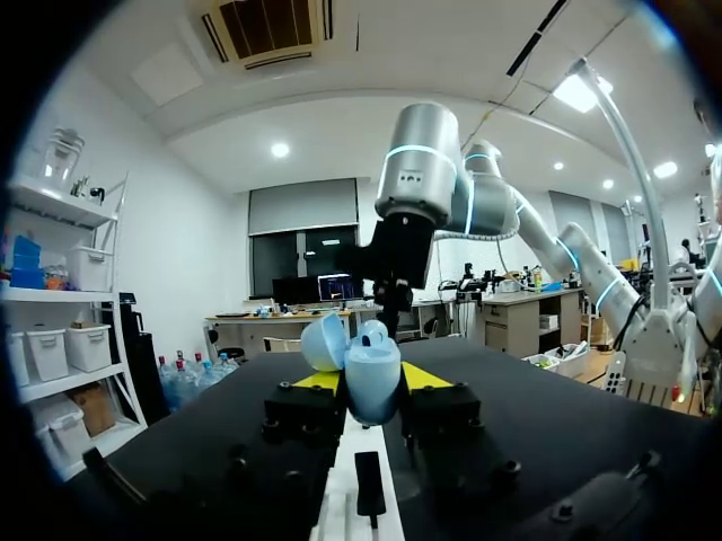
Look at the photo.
1. Could you estimate how far point [348, 256] is from the camera?
Its depth is about 0.27 metres.
2. Pick the nearer of point [240, 94] and point [300, 358].
It's point [300, 358].
3. Point [269, 272] and point [327, 165]: which is further from the camera?
Point [269, 272] is the farther one.
4. Point [229, 229] vs point [520, 153], which is nearer the lens?
Closer: point [520, 153]
5. how far is it point [520, 153] to point [269, 272]
They're about 3.71 metres apart.
